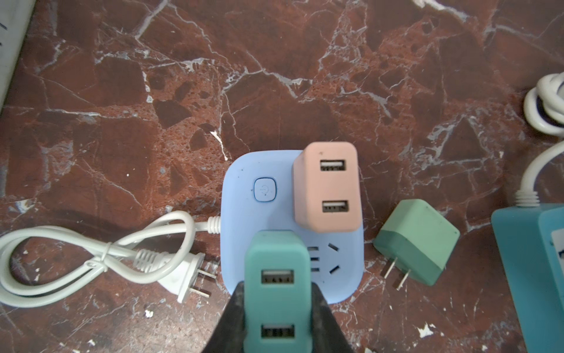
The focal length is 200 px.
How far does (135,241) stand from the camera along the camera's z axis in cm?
14.7

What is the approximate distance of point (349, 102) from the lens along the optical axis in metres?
0.18

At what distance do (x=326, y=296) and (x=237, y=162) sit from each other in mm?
103

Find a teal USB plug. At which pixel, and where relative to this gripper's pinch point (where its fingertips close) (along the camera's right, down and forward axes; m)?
[276, 256], offset (0.002, -0.022, -0.018)

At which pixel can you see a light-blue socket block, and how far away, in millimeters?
(241, 220), 133 millimeters

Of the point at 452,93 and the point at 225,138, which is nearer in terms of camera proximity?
the point at 225,138

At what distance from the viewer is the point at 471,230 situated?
0.18 metres

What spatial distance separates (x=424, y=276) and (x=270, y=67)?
0.20 m

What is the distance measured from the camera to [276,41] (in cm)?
18.5

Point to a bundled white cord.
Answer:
(70, 237)

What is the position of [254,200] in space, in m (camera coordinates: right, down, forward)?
(-0.014, 0.014, 0.135)

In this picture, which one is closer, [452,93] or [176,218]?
[176,218]

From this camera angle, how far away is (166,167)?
164mm

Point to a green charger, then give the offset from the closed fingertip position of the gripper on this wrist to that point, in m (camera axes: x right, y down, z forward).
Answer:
[418,241], offset (0.105, -0.007, 0.049)

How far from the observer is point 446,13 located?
0.20 meters

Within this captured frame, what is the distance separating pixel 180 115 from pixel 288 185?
4.33 inches

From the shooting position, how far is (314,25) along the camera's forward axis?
0.623 ft

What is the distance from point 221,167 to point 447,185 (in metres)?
0.20

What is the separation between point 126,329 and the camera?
14.7cm

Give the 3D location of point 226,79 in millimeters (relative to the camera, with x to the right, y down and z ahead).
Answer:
(-42, -82, 177)

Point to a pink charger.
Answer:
(326,186)

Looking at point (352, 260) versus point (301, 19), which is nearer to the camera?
point (352, 260)
